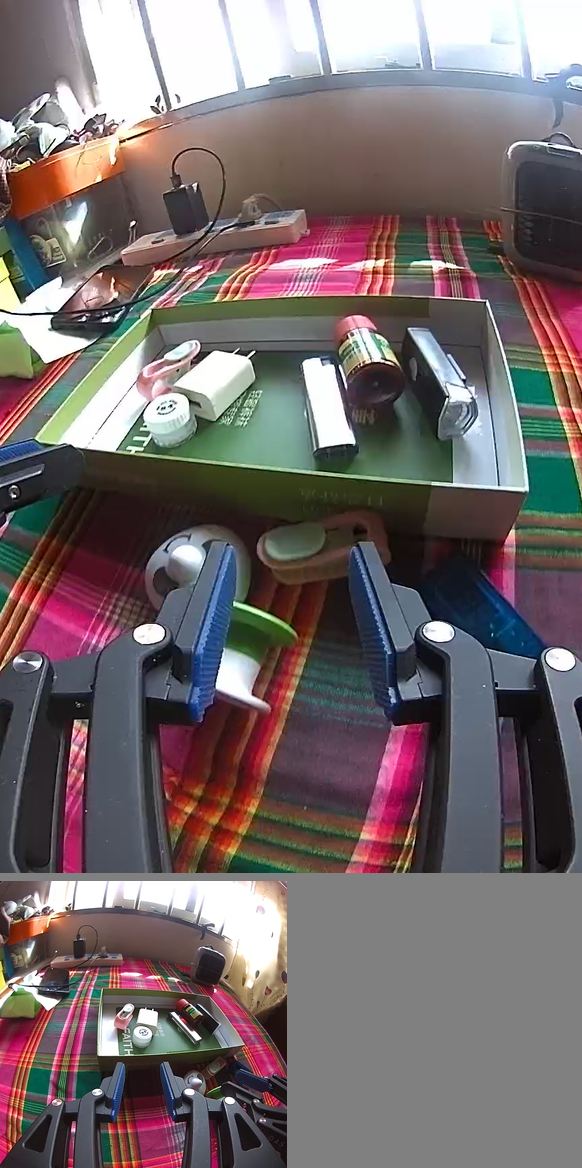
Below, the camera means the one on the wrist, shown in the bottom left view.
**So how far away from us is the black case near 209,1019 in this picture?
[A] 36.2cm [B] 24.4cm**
B

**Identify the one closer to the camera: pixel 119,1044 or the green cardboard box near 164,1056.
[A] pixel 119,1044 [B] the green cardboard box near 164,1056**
B

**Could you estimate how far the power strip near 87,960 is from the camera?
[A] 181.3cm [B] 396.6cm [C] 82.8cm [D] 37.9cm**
D

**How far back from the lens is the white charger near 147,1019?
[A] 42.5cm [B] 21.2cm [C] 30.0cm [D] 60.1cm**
B

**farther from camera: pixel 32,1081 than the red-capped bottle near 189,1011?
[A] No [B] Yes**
A

